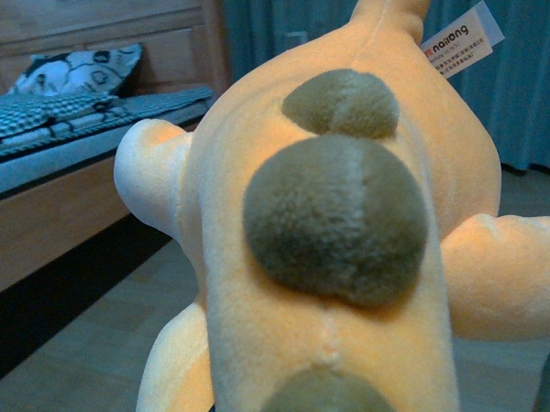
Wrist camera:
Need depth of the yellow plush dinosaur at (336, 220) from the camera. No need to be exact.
About 0.05 m.

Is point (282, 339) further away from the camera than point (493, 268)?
Nope.

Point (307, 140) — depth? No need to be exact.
About 0.06 m.

